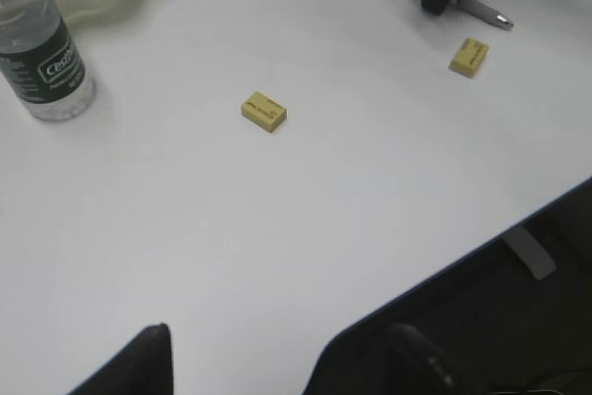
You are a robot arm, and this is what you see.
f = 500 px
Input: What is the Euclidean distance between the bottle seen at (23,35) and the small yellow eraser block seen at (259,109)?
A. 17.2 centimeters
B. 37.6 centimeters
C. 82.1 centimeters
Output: A
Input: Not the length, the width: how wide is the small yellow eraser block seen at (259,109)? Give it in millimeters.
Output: 22 millimeters
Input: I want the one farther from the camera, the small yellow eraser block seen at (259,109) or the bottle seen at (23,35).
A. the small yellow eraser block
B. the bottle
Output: A
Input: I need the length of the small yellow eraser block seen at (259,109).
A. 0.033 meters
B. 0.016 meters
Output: A
